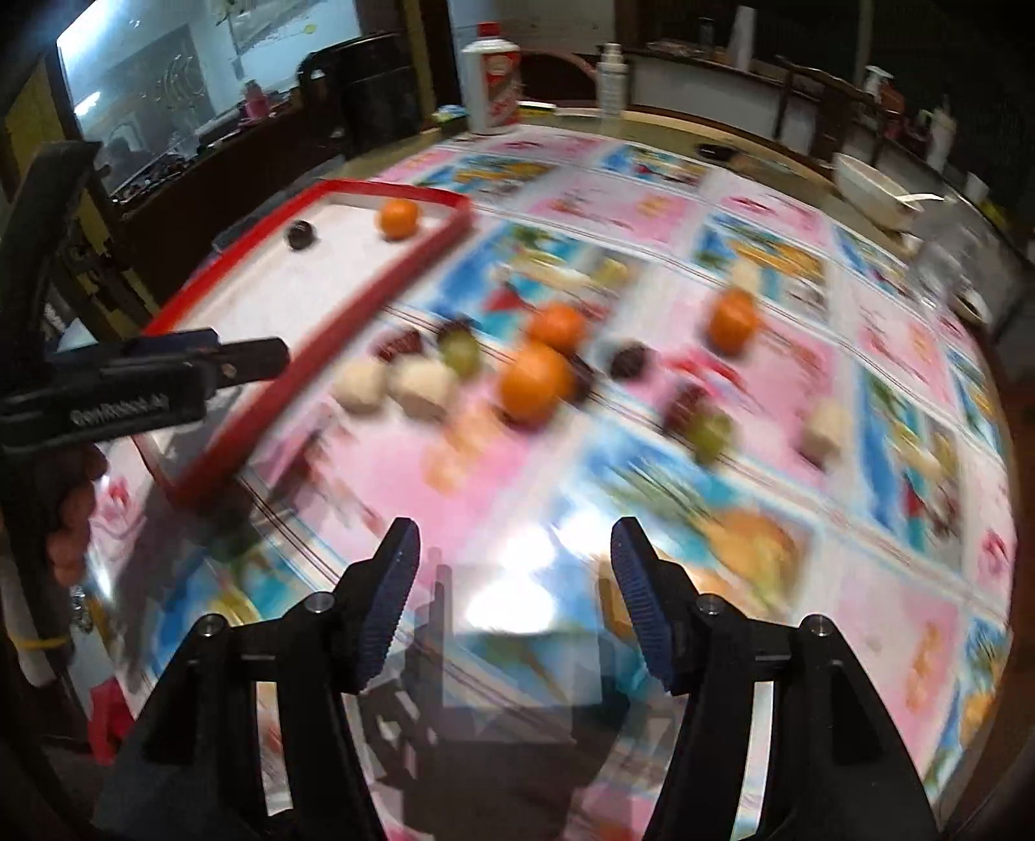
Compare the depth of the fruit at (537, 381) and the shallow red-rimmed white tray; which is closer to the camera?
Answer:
fruit
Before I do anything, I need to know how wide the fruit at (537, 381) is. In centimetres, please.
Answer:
2.8
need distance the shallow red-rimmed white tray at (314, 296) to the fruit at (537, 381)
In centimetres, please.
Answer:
20.0
